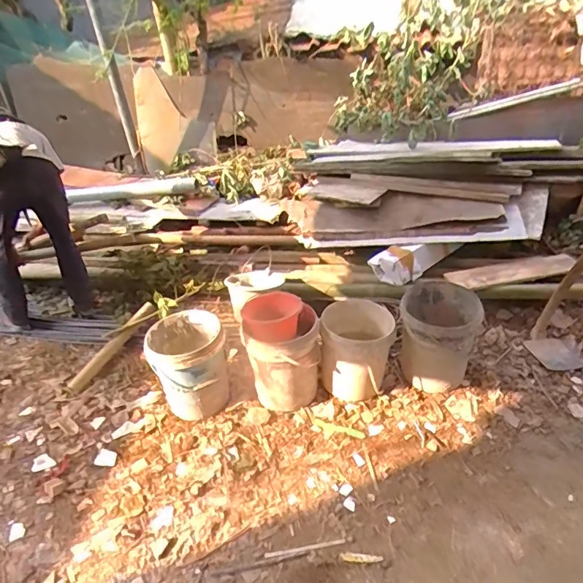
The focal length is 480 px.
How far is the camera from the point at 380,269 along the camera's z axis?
7.907 ft

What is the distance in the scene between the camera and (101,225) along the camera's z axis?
2550mm

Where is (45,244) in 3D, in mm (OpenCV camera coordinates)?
(-1235, -237, 2408)

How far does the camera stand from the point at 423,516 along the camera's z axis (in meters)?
1.54

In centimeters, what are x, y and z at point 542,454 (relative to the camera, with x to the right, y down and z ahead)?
(89.2, 58.1, 170.4)

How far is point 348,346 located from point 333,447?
14.98 inches

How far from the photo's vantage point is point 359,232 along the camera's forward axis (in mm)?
2598

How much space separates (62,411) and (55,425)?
9.3 cm

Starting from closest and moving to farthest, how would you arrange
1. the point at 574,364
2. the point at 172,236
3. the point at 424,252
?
the point at 574,364, the point at 424,252, the point at 172,236

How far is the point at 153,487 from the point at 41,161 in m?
1.42

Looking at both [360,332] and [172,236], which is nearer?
[360,332]

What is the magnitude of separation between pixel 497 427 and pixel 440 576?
0.63m

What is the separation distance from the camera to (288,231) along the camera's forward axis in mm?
2764

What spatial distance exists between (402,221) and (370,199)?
0.35 metres

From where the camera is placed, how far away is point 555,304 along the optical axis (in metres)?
2.11

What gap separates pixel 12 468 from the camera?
179.4 centimetres

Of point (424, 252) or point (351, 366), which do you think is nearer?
point (351, 366)

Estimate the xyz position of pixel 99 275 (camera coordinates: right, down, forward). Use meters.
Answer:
(-1.063, -0.087, 2.657)

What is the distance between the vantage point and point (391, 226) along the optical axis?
258.5cm

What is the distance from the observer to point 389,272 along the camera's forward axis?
7.839 ft

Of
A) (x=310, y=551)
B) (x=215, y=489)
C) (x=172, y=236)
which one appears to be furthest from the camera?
(x=172, y=236)

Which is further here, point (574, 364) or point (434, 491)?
point (574, 364)

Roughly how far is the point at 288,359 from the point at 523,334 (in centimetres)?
115.8
